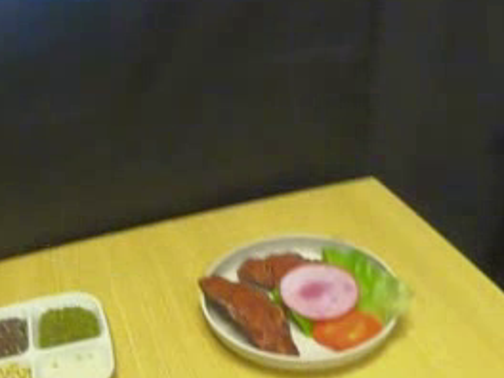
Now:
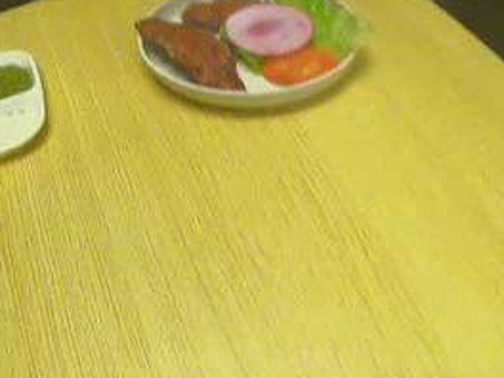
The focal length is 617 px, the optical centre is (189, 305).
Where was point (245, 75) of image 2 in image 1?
[298, 338]
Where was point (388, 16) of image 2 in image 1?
[425, 275]
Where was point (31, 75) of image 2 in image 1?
[98, 322]
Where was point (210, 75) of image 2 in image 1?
[268, 338]
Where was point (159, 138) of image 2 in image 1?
out of view
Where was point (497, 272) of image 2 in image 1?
out of view
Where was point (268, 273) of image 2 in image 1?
out of view
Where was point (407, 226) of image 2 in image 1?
out of view
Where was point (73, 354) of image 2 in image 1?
out of view
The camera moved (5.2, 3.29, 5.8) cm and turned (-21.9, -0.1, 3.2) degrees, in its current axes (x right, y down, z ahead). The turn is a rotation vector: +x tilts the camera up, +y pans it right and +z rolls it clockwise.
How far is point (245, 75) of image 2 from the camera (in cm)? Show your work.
Same point in image 1: (298, 338)
Lens distortion: too large to triangulate
Depth by eye: about 50.3 cm
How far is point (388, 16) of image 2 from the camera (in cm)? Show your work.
Same point in image 1: (425, 275)
Lens distortion: too large to triangulate
Depth by eye: about 54.2 cm
